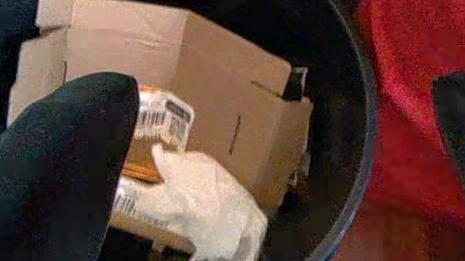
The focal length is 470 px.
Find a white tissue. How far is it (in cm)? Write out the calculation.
Pixel: (215, 213)
Endpoints: (175, 232), (240, 185)
Size in pixels = sqrt((240 - 175)^2 + (232 - 185)^2) = 80 px
Actual size ≈ 6.2 cm
Depth = focal length * actual size / size in pixels = 470 * 6.2 / 80 = 36.4 cm
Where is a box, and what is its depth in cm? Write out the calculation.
Pixel: (175, 51)
Endpoints: (26, 41), (306, 138)
Size in pixels = sqrt((306 - 26)^2 + (138 - 41)^2) = 296 px
Actual size ≈ 23.6 cm
Depth = focal length * actual size / size in pixels = 470 * 23.6 / 296 = 37.5 cm
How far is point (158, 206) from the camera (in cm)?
37.6
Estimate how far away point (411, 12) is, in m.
0.281
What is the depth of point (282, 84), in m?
0.375
